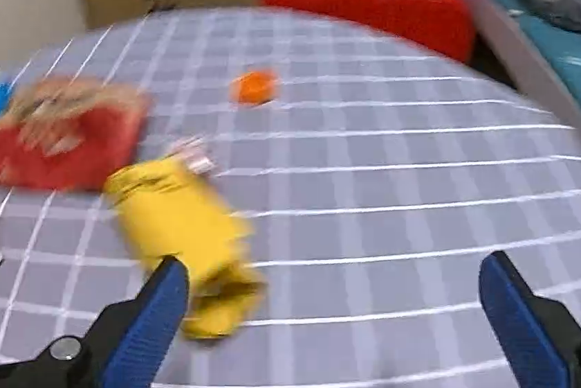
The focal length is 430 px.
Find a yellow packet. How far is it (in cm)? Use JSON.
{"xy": [169, 213], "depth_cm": 19.3}
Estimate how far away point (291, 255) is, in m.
0.22
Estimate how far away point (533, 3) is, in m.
1.16
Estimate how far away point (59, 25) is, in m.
0.86
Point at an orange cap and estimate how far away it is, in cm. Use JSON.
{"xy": [253, 88], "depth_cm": 31.1}
